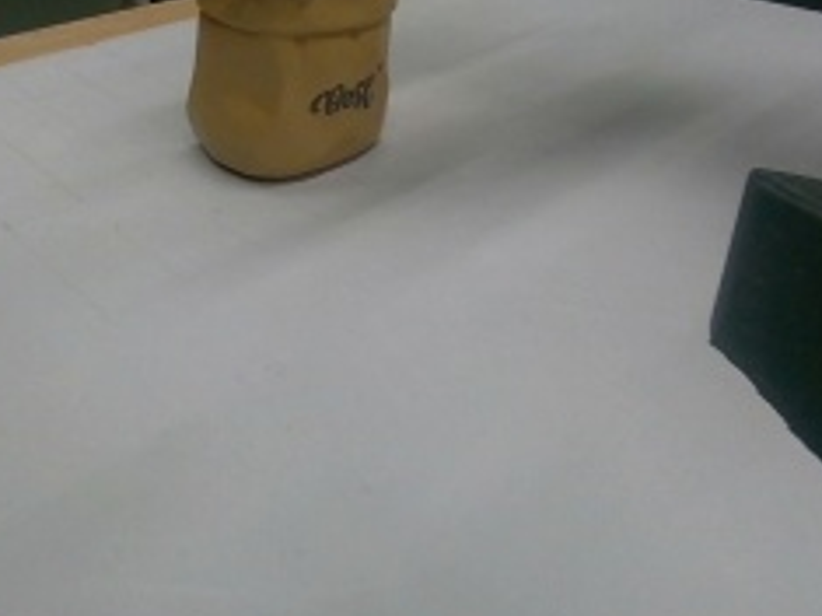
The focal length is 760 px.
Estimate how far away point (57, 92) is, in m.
0.377
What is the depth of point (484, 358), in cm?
22.2
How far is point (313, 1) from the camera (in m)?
0.268
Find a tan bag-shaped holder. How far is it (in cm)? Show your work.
Position in the image: (288, 96)
Edges: (198, 62), (387, 66)
Apparent span = √((387 − 198)² + (66 − 62)²) = 189 px
True span ≈ 7.4 cm
Distance = focal length × true span ÷ apparent span = 760 × 7.4 ÷ 189 = 29.8 cm
